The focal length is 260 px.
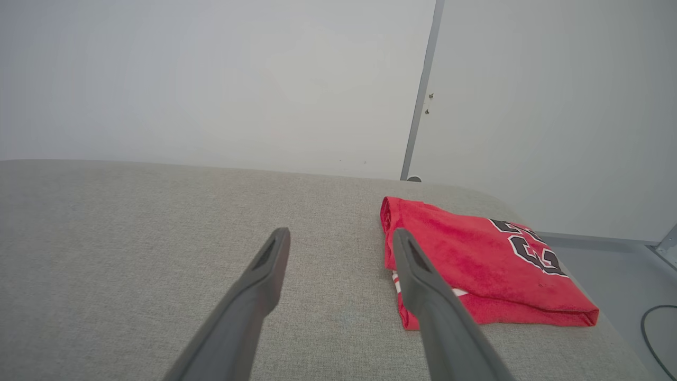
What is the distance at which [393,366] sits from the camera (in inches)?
8.19

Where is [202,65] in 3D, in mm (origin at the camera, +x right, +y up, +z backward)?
(-305, 282, -583)

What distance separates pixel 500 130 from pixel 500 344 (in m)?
0.679

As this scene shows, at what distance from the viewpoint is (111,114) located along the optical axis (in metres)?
0.628

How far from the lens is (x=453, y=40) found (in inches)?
25.03

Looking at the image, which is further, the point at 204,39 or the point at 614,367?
the point at 204,39

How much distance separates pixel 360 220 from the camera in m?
0.363

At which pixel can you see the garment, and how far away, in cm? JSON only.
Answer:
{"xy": [476, 264], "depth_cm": 27.0}

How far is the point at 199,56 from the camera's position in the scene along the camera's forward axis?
0.572 metres

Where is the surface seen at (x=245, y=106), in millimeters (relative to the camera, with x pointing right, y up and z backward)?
(-221, 202, -627)

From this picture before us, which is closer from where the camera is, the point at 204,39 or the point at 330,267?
the point at 330,267

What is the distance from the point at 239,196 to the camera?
0.392 meters

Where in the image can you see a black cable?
[642,327]

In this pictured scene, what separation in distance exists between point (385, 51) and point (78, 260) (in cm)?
62.6

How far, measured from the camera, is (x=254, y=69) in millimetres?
589

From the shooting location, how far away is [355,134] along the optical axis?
2.173ft

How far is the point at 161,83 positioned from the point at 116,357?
0.600 m

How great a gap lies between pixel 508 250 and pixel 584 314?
0.091 metres

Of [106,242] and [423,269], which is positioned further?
[106,242]
